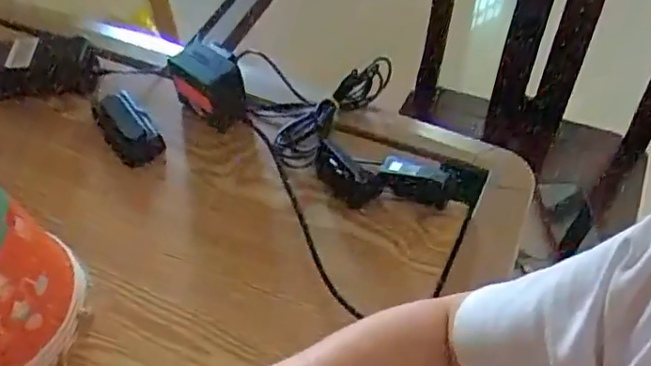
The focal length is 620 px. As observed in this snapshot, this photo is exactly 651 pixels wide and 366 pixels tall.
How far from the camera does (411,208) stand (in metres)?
0.61

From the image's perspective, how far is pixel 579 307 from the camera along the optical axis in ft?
1.14

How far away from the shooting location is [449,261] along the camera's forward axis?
0.59 m

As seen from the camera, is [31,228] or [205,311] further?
[205,311]

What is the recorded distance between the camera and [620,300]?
1.049 feet

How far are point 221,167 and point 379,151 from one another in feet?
0.55

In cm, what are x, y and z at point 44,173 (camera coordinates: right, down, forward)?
(-31.6, -1.1, 68.6)

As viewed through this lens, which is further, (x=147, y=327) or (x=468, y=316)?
(x=147, y=327)

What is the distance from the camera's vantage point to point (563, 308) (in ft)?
1.18

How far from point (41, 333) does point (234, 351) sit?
16.2 centimetres

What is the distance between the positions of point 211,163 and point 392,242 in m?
0.21

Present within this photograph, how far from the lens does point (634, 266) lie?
1.040 ft

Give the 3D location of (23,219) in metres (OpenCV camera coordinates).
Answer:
(-0.251, 0.030, 0.503)

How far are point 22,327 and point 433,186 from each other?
0.39m

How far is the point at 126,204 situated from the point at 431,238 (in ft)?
1.04

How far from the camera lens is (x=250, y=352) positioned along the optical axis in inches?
21.35

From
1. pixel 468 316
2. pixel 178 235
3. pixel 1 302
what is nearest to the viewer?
pixel 468 316

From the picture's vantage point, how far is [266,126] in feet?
2.24

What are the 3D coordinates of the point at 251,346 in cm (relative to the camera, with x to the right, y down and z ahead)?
(-6.6, 14.6, 54.6)

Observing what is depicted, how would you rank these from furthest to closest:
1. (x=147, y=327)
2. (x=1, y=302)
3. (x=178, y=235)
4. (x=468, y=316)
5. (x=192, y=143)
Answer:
(x=192, y=143) → (x=178, y=235) → (x=147, y=327) → (x=1, y=302) → (x=468, y=316)

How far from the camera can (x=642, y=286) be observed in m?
0.31

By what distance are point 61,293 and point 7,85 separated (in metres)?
0.34

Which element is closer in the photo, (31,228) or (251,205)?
(31,228)
